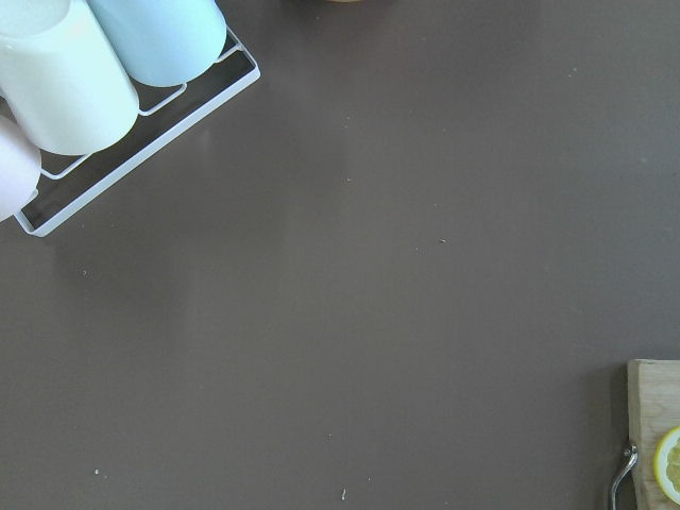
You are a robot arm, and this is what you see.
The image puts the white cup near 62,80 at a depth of 27.3 cm.
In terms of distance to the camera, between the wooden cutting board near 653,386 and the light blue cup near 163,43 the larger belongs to the wooden cutting board.
